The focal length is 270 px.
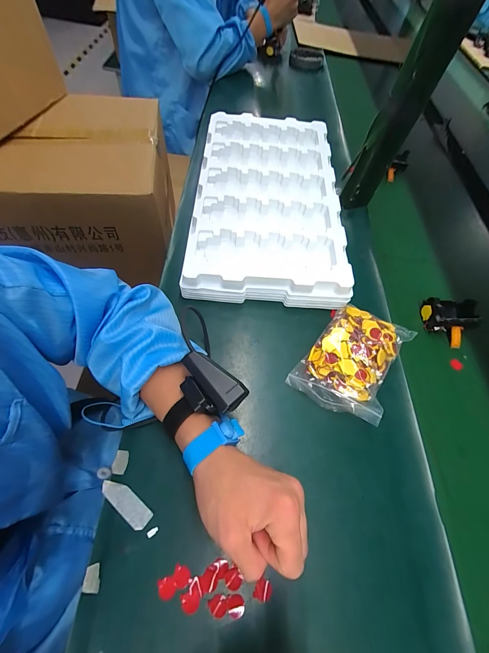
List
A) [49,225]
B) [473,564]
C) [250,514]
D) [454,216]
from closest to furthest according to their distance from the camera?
[250,514] < [473,564] < [49,225] < [454,216]

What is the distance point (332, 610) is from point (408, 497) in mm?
134

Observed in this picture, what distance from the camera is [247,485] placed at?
220 millimetres

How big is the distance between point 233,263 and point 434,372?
0.353m

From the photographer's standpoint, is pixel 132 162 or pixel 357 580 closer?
pixel 357 580

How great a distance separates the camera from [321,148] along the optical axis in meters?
0.529

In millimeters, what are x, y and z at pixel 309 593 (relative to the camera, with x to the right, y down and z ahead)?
(63, 256, 262)

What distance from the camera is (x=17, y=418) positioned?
0.225 meters

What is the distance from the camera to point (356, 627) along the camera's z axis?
25.0 centimetres

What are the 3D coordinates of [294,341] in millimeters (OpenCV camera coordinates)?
(72, 22, 394)

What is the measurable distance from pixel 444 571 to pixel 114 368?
1.293 ft

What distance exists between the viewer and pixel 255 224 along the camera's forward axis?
47.9 cm

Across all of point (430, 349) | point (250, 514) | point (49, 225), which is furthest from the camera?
point (49, 225)

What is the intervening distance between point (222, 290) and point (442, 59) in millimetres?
392

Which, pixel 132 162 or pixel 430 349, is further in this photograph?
pixel 132 162

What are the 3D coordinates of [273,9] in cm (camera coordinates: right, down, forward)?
(7.4, -80.5, 69.5)

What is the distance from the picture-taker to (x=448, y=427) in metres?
0.382

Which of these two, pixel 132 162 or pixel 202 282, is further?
pixel 132 162

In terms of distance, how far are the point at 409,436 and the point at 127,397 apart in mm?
334

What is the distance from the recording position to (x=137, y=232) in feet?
1.686

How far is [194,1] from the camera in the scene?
0.742 meters

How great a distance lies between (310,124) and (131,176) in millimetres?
373

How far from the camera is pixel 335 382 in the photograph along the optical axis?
0.330 m
